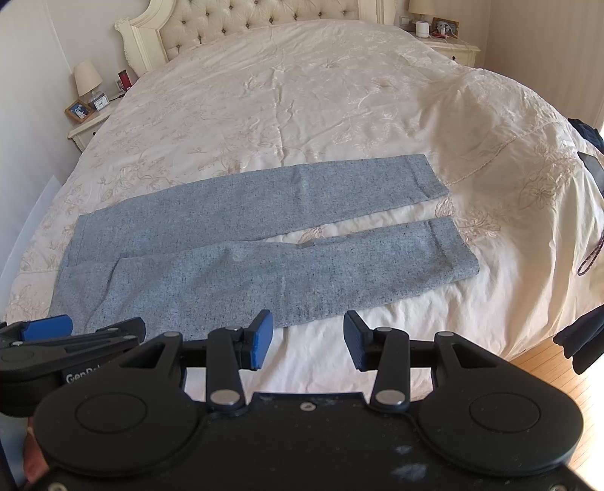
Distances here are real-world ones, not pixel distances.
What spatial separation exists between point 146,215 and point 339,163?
44.0 centimetres

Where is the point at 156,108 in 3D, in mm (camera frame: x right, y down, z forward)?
(-649, -614, 949)

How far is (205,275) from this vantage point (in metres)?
0.44

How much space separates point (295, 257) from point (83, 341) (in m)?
0.35

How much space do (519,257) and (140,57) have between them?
7.285ft

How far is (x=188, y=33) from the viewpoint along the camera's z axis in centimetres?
127.6

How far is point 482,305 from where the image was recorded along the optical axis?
0.37 meters

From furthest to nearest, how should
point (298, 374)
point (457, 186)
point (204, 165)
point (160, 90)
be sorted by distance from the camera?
point (160, 90)
point (204, 165)
point (457, 186)
point (298, 374)

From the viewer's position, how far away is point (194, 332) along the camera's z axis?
1.264 feet

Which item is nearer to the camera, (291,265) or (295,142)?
(291,265)

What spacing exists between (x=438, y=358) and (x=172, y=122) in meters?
1.02

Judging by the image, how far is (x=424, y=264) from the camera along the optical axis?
1.373ft

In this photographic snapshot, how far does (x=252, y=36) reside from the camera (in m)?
1.23

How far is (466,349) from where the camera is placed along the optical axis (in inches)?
3.04

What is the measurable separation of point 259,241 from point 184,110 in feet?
2.42

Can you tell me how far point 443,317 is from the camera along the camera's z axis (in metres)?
0.38

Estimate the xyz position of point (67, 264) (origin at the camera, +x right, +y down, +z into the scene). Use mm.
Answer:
(-590, 28, 497)

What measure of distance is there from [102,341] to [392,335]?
0.14 m

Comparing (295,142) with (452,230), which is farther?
(295,142)

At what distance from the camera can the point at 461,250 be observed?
0.41 metres

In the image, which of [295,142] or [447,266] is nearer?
[447,266]

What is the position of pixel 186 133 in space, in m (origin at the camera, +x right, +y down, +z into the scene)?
(-0.376, -0.366, 0.747)

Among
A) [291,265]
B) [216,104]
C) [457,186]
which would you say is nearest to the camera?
[291,265]
